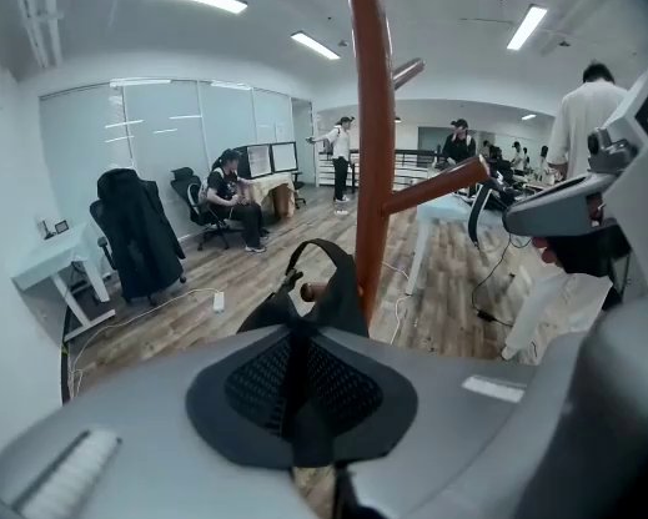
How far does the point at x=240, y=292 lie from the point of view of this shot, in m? It's about 1.531 m away.
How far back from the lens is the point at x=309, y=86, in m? Its depth is about 3.569 m.
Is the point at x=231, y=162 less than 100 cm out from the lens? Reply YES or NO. NO
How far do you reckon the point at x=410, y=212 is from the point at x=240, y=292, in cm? Estimated: 304.5 cm.
